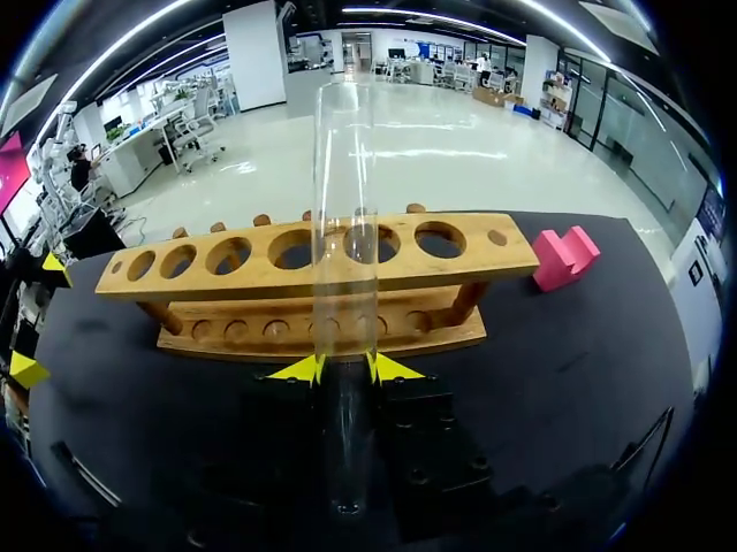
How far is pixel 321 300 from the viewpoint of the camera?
3.13 inches

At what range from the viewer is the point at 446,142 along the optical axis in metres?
2.35

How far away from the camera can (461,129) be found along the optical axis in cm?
267.9

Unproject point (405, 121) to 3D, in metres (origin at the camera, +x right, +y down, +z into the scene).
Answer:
(0.684, -1.952, 2.755)

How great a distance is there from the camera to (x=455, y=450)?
0.171ft

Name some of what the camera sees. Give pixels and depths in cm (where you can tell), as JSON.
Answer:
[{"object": "pink block", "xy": [564, 257]}, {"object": "clear glass test tube", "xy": [343, 230]}, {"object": "wooden rack", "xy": [312, 289], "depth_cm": 8.0}]

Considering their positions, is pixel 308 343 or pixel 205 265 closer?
pixel 205 265

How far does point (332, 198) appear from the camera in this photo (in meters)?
0.08

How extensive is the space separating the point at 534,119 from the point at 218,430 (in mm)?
6680

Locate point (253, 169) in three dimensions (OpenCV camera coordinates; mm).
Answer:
(-956, -943, 2050)

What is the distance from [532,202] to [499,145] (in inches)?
51.07

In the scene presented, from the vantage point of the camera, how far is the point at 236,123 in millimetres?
3335

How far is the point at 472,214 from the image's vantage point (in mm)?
102

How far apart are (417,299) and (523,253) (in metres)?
0.08

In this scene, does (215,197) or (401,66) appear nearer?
(215,197)

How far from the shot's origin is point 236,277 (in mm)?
85

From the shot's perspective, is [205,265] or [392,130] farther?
[392,130]

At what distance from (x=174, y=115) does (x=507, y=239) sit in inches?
145.38
